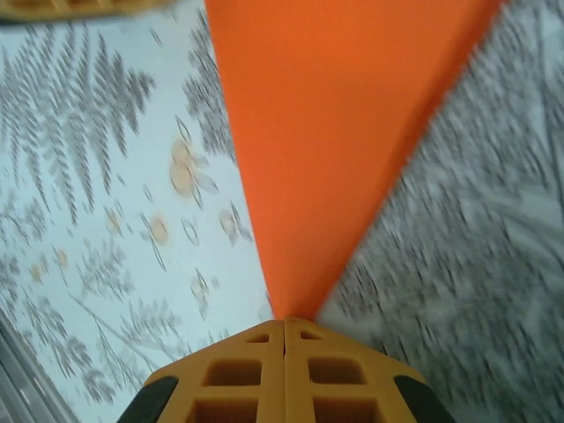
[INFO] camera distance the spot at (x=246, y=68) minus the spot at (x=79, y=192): -6.8 cm
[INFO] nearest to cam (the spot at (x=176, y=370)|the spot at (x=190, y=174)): The spot at (x=176, y=370)
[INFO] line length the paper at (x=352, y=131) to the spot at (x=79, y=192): 13.7 cm
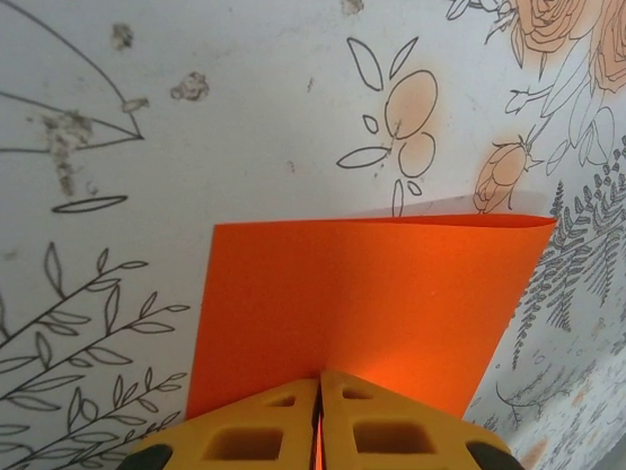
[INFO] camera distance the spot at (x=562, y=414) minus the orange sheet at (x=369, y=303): 16.2 cm
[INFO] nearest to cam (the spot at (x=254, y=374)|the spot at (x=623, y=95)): The spot at (x=254, y=374)
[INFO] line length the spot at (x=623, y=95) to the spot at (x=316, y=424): 12.4 cm
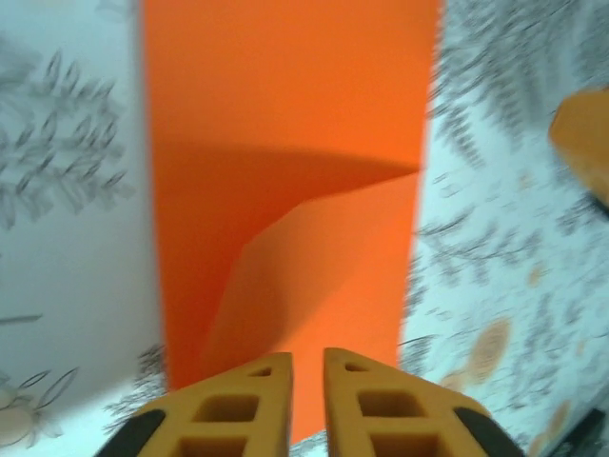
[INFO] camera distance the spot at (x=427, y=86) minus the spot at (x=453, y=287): -4.1 cm
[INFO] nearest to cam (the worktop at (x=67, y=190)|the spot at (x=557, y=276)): The worktop at (x=67, y=190)
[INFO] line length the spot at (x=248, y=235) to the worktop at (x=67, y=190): 4.5 cm
